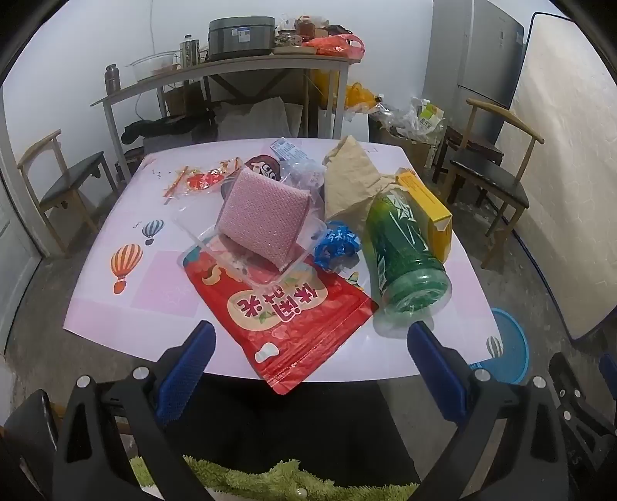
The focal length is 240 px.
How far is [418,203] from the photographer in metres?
0.28

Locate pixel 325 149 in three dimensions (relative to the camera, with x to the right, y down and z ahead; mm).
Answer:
(40, -263, 526)

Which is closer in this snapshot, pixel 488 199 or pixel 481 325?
pixel 481 325

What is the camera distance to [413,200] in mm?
293

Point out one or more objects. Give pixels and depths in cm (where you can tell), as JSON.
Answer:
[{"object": "yellow box", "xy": [428, 208], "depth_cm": 27.4}, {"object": "green plastic bottle", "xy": [405, 254], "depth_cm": 21.3}, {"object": "clear plastic tray", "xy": [216, 243]}, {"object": "cluttered side table", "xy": [231, 66], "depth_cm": 62.1}, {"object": "red snack pouch", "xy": [297, 320], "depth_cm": 22.8}, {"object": "pink-topped table", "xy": [116, 308], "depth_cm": 21.8}]

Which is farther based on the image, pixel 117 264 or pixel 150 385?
pixel 117 264

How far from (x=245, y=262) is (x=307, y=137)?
4.832ft

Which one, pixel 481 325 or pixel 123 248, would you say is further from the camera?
pixel 123 248

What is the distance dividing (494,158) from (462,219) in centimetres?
45.8

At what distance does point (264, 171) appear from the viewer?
335 mm

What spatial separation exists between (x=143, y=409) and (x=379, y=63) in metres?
2.36

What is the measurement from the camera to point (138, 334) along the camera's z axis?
7.99 inches

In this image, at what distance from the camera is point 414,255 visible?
8.18 inches

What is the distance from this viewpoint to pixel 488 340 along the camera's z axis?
0.712 feet

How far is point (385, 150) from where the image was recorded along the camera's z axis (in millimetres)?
544

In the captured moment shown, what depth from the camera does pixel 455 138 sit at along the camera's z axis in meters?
1.11

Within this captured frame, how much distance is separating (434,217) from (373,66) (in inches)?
82.64

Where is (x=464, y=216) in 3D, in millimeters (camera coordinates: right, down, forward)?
(954, -265, 1211)
